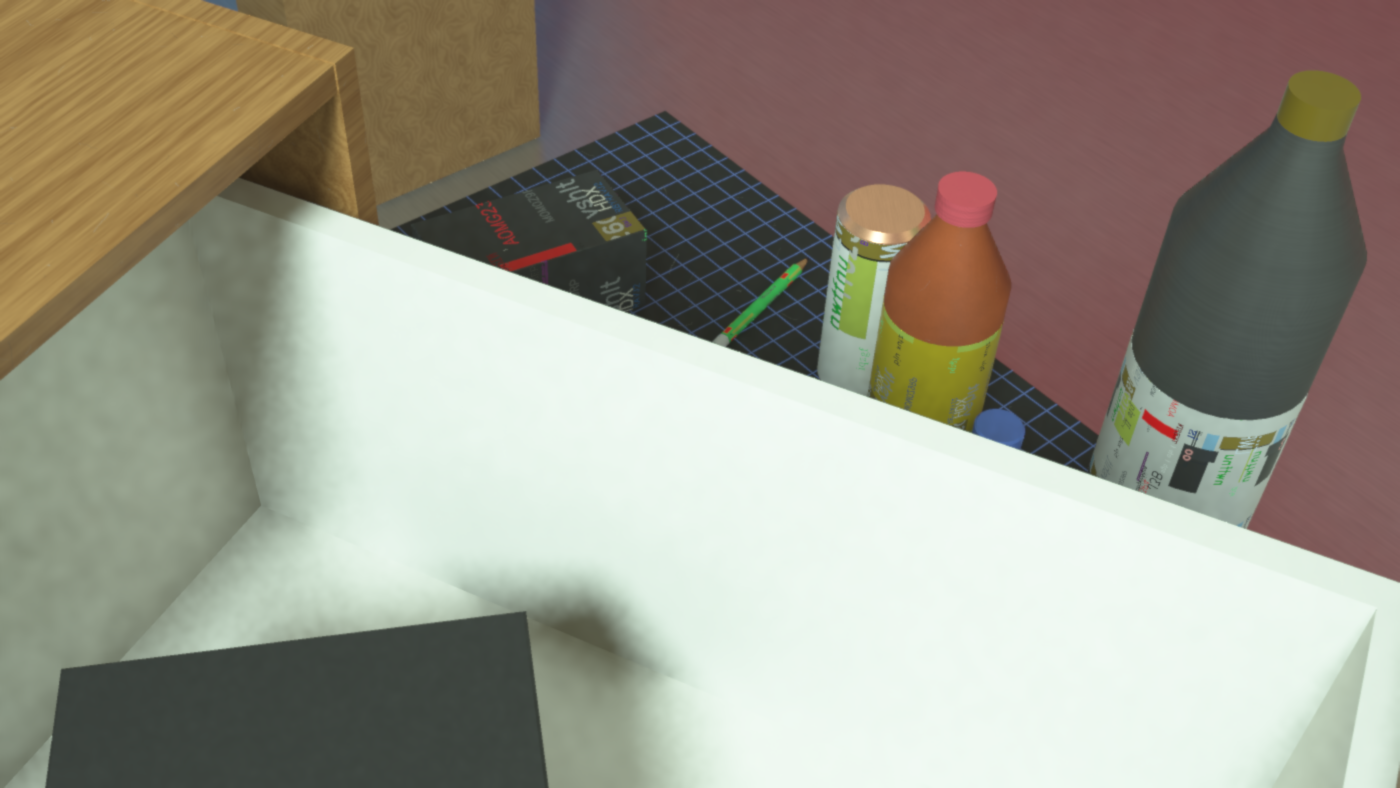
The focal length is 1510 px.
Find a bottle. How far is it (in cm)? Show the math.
Pixel: (1240, 312)
Edge pixels: (1158, 255), (1341, 319)
Size in pixels = sqrt((1341 - 1158)^2 + (319 - 255)^2) = 194 px
Physical size: about 8.5 cm
Distance from the camera = focal length * physical size / size in pixels = 1510 * 8.5 / 194 = 66.2 cm
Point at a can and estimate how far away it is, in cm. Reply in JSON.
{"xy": [863, 278], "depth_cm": 86.4}
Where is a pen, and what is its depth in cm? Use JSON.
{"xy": [760, 304], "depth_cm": 98.8}
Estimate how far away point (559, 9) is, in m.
2.89
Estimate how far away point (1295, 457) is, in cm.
212.6
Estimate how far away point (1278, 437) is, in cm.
73.9
